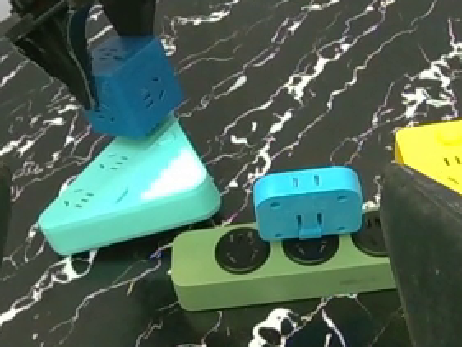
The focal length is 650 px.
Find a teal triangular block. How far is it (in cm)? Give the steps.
Pixel: (145, 188)
Endpoints: (40, 228), (201, 162)
Span in pixels = sqrt((201 - 40)^2 + (228 - 162)^2) = 174 px
Physical span ≈ 12.8 cm
Distance = focal length * physical span / span in pixels = 650 * 12.8 / 174 = 47.8 cm
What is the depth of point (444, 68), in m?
0.568
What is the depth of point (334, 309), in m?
0.411
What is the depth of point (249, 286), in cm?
41.4
